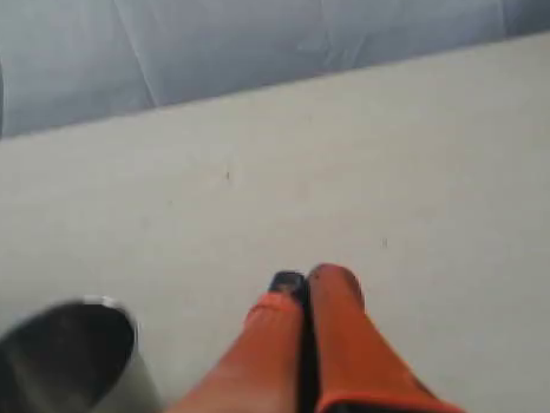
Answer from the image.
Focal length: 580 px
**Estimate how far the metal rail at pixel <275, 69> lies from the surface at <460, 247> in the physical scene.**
I can't see the metal rail here.

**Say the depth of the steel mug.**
~12.8 in

